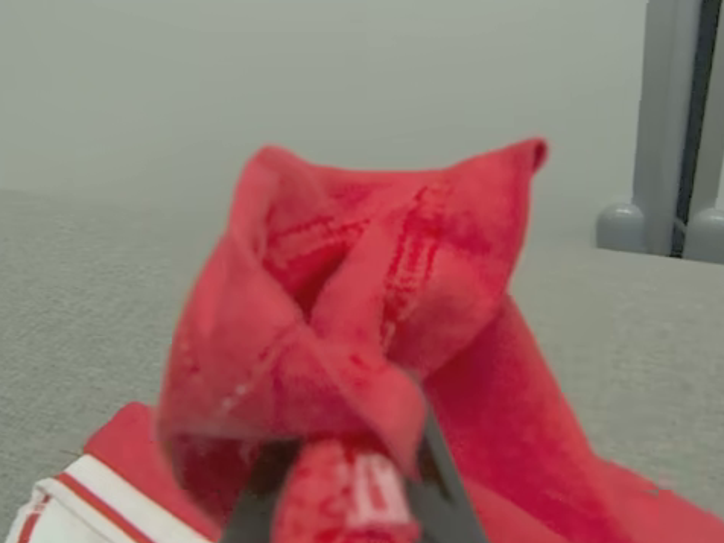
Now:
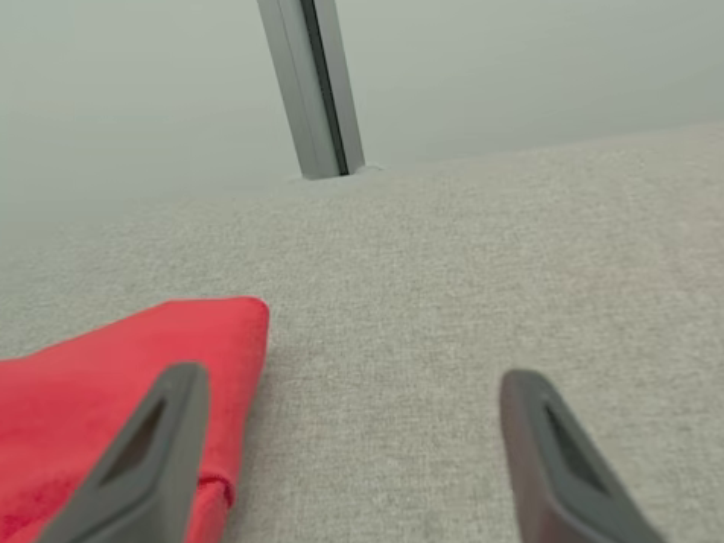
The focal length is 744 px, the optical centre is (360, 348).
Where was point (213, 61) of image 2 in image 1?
[570, 44]
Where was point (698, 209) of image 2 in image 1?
out of view
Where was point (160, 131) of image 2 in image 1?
[482, 109]
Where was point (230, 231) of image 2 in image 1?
[605, 345]
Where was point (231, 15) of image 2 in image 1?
out of view
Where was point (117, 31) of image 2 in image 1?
out of view
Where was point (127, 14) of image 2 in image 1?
out of view
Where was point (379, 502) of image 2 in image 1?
out of view
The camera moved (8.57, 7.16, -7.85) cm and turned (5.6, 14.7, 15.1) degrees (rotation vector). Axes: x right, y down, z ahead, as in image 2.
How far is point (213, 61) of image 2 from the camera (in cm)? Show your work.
Match in image 1: (570, 44)
Lens distortion: small
Without the rotation = (570, 44) rotated by (-5.6, -14.7, -15.1) degrees = (301, 115)
Disparity in x = 301 - 213 = 88 px
Pixels from centre = 301 - 360 = -59 px
Depth = (focal length · move right - pixels from centre · move ahead) / disparity = (744 · 8.57 - (-59) · (-7.85)) / 88 = (6376.08 - 463.15) / 88 = 5912.93 / 88 = 67.2 cm
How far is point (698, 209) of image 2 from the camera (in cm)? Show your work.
Match in image 1: out of view, so can't triangulate
Depth by eye ≈ 31.3 cm
